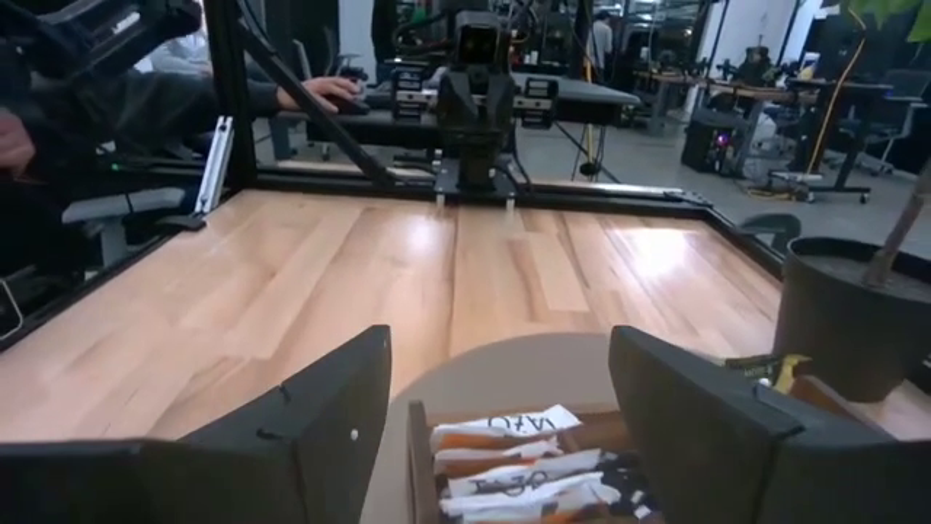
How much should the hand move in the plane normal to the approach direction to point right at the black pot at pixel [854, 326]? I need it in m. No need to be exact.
0.27 to the right, then 0.10 down

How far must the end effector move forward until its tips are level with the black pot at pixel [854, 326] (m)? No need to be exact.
0.20

